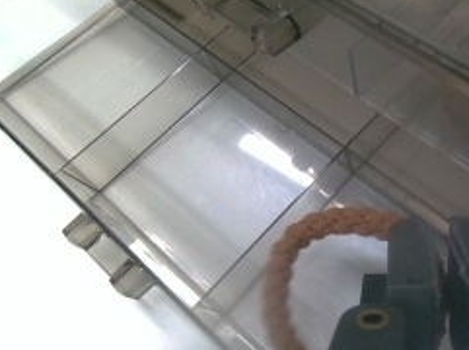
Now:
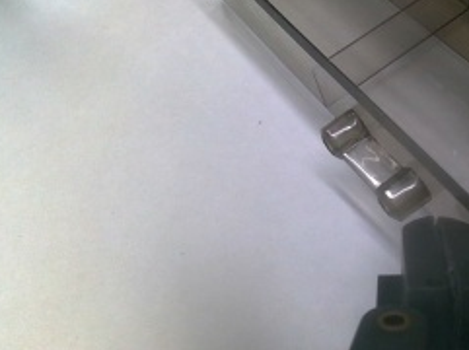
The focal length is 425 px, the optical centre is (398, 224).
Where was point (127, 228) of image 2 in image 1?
out of view
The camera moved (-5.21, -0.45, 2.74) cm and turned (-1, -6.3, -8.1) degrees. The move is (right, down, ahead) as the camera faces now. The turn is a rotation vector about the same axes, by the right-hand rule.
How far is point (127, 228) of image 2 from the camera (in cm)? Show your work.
In image 1: out of view, so can't triangulate
Depth: about 13.3 cm
